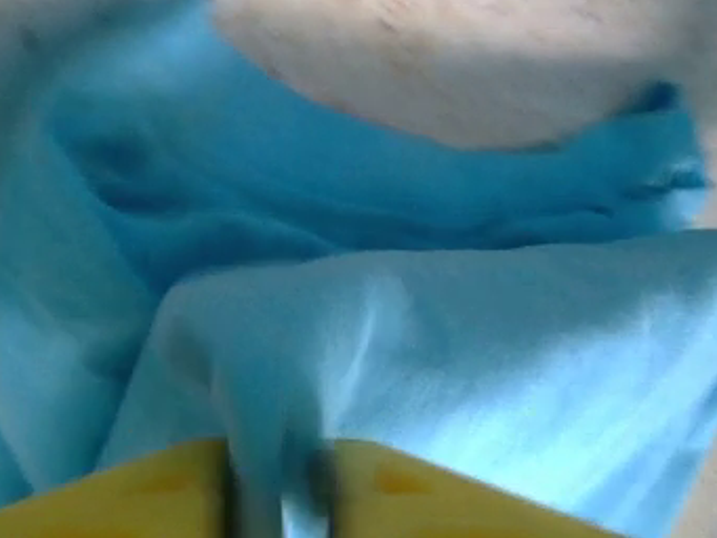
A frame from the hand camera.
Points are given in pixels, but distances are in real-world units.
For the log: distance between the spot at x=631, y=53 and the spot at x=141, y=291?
6.7 inches.
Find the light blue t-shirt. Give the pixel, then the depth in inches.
x=436, y=349, 5.3 inches
